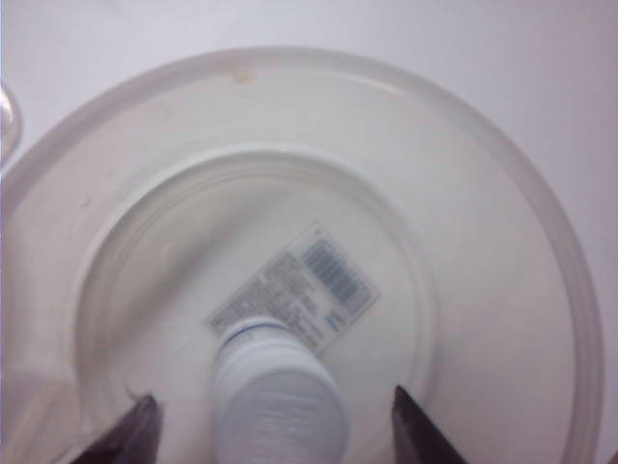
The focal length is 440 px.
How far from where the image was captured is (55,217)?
0.15m

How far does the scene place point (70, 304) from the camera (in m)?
0.15

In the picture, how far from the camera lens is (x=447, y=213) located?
0.19 m

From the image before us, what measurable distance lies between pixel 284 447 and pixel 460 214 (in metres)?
0.12

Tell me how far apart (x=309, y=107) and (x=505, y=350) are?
0.13m

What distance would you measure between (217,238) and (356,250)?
0.06 m

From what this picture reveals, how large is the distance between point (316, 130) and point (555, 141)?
112 millimetres

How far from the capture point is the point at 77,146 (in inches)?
6.06

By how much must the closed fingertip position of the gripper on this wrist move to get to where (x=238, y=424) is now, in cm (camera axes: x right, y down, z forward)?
(-0.8, 0.5, 0.4)

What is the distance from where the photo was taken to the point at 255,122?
0.17 meters

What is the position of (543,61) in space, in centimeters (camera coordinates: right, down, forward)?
(10.2, -7.8, 20.0)

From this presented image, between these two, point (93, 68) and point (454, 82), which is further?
point (454, 82)

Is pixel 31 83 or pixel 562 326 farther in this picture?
pixel 562 326

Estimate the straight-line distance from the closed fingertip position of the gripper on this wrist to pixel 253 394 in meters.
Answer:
0.007

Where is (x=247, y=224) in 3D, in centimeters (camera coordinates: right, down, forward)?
(-2.7, -0.3, 16.7)

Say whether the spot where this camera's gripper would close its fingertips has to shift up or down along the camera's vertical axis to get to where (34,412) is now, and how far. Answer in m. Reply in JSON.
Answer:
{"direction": "down", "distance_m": 0.023}

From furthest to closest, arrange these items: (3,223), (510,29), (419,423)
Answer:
(510,29)
(3,223)
(419,423)

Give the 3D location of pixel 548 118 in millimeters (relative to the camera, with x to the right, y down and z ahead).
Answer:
(105, -52, 200)

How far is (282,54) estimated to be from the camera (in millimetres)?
172

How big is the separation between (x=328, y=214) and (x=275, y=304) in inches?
1.63

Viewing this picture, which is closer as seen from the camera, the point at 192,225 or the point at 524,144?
the point at 192,225

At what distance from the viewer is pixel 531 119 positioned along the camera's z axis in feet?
0.65

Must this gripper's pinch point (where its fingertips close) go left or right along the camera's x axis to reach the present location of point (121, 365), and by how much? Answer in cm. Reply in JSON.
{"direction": "left", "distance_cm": 6.0}

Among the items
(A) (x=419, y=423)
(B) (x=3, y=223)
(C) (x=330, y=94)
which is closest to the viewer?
(A) (x=419, y=423)

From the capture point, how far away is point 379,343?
17.8cm

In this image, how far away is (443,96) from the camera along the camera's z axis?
188 millimetres

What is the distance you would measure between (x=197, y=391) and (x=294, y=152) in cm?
9.7
